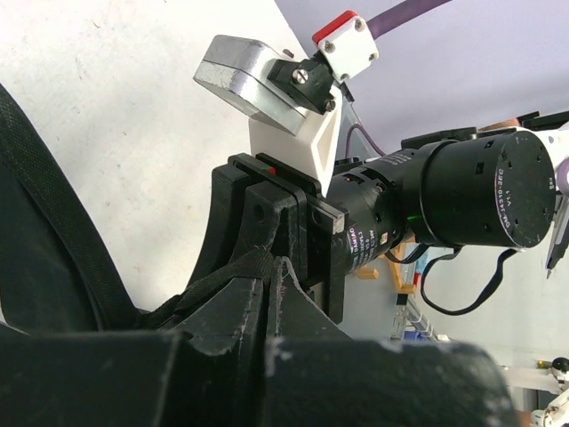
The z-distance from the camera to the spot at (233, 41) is 162 mm.
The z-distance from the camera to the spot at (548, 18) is 673 mm.
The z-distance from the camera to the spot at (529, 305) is 2180 mm.
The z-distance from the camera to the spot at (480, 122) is 861 mm.
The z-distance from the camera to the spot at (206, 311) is 89 mm.
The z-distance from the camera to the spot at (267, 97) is 158 mm.
